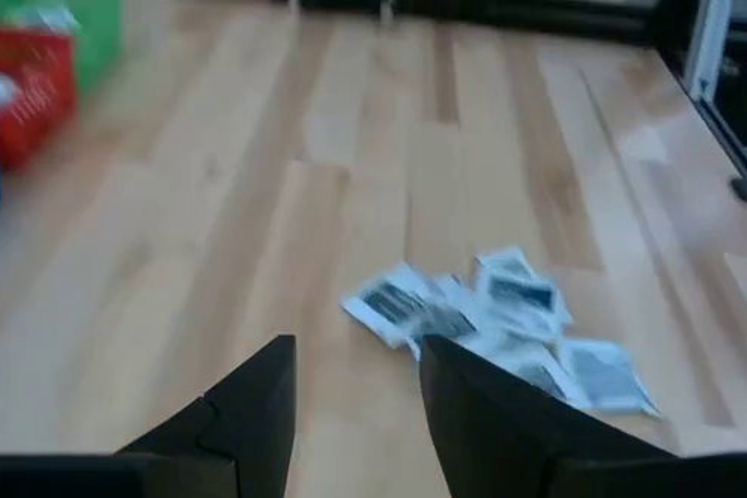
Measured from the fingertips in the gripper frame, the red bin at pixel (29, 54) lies nine inches to the left, four inches up and thirteen inches forward.
